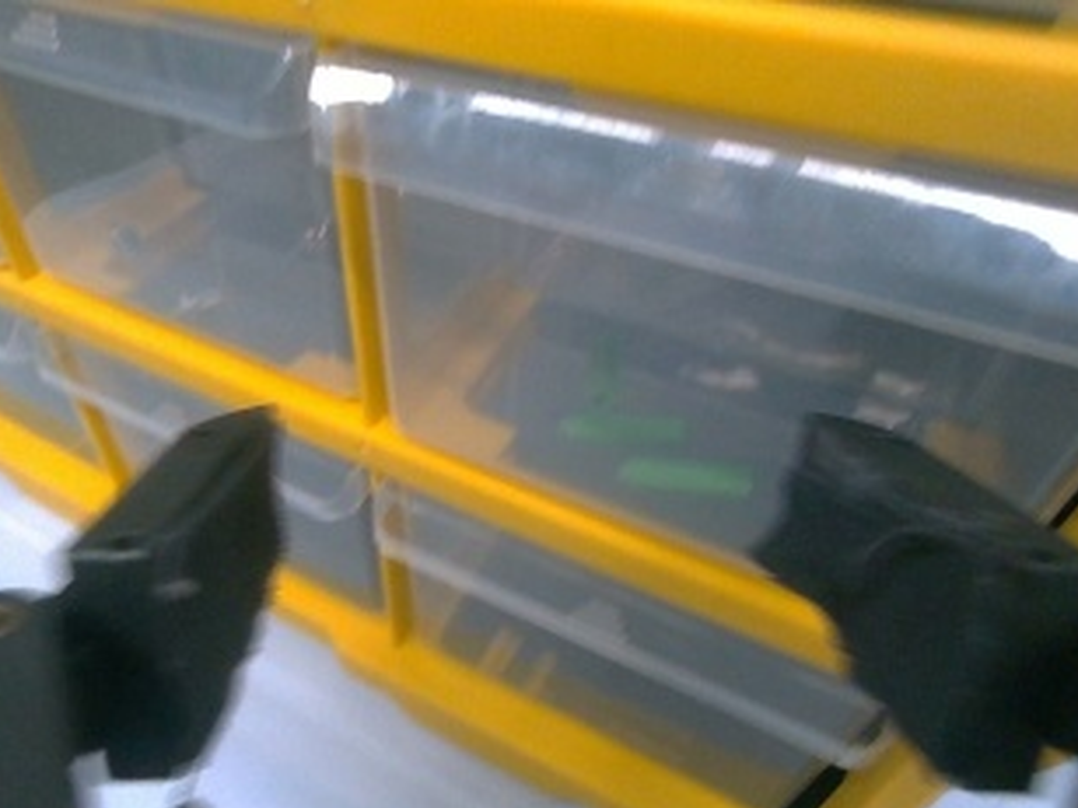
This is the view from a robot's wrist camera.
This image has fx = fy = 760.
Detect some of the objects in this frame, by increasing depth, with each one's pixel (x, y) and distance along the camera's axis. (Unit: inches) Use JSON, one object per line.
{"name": "green plastic part", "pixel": [642, 473], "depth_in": 5.5}
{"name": "green plastic part", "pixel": [586, 428], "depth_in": 5.5}
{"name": "clear plastic drawer", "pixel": [327, 522], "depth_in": 8.6}

